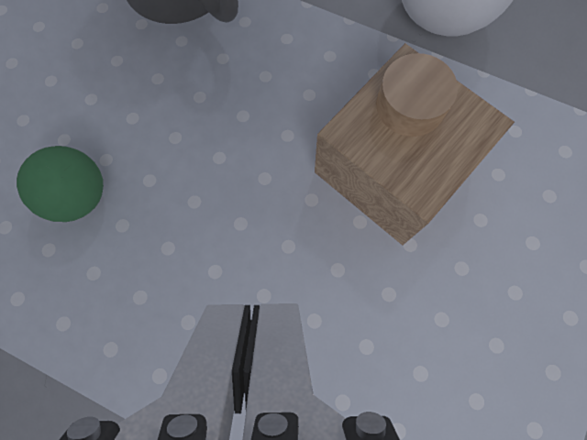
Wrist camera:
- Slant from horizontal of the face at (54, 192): 37 degrees
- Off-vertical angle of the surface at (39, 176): 82 degrees
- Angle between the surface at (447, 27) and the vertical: 12 degrees
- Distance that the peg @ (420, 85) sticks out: 1.6 cm
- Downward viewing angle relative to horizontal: 75 degrees
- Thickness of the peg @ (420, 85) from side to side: 3.2 cm
